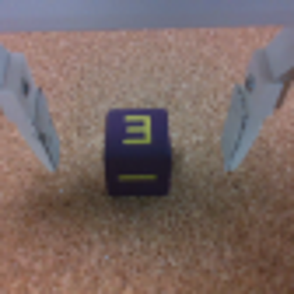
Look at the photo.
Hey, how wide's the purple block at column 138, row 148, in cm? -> 3.1
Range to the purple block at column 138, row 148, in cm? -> 18.4
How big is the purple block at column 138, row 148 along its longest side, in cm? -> 4.6
